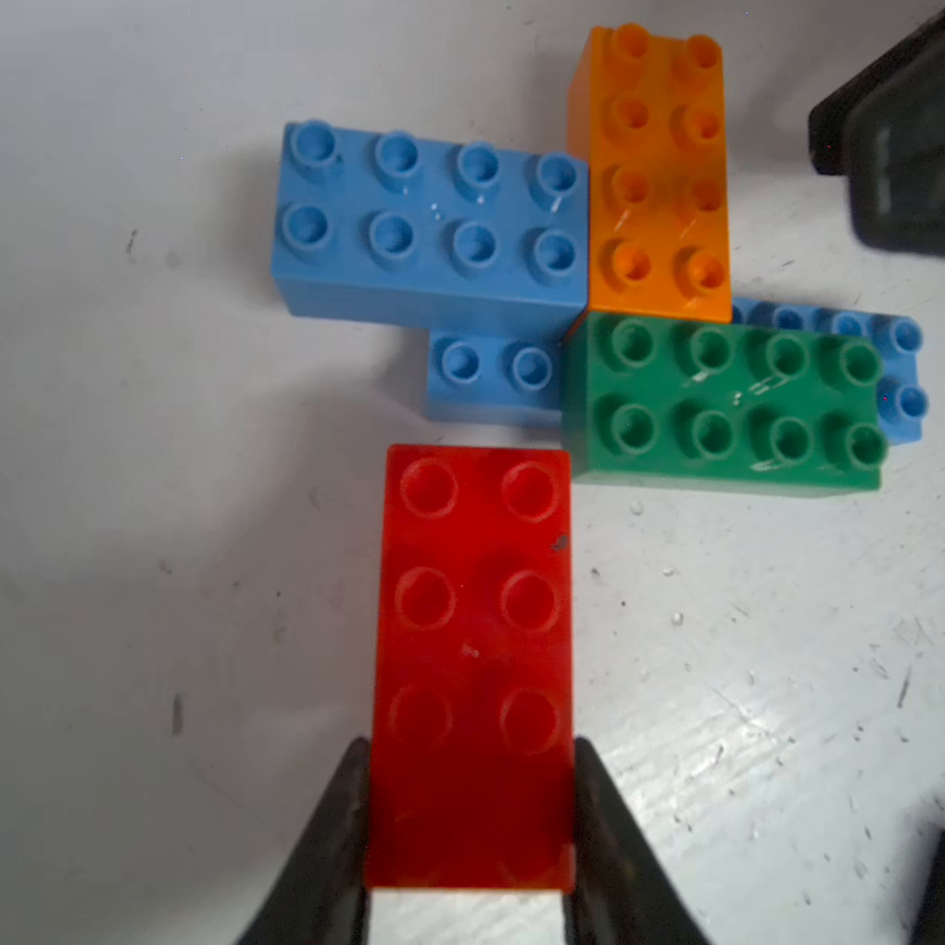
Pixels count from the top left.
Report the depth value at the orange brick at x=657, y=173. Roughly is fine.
Estimated at 11 cm.
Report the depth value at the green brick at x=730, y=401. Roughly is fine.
Estimated at 11 cm.
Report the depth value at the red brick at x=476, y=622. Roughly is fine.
Estimated at 8 cm.
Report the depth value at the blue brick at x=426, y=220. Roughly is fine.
Estimated at 11 cm.
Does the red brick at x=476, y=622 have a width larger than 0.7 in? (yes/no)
yes
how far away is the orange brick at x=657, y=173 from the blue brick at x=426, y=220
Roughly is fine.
Approximately 5 cm.
